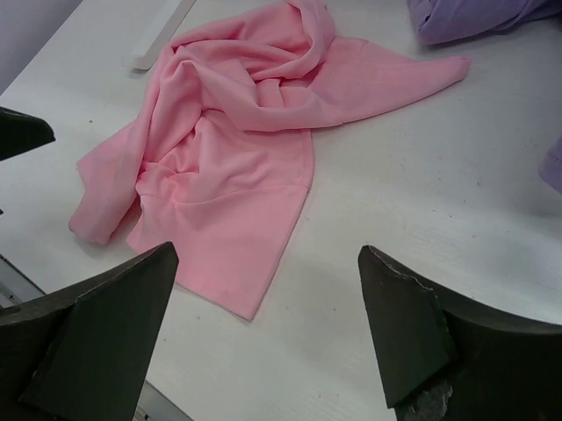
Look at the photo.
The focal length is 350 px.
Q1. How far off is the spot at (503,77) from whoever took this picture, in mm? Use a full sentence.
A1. The range from the camera to the spot at (503,77) is 323 mm.

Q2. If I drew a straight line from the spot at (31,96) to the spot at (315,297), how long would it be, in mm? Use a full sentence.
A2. The segment joining the spot at (31,96) and the spot at (315,297) has a length of 582 mm.

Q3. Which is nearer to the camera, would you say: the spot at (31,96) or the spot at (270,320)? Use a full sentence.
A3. Of the two, the spot at (31,96) and the spot at (270,320), the one nearest the camera is the spot at (270,320).

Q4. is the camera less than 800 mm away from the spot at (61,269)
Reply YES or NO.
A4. YES.

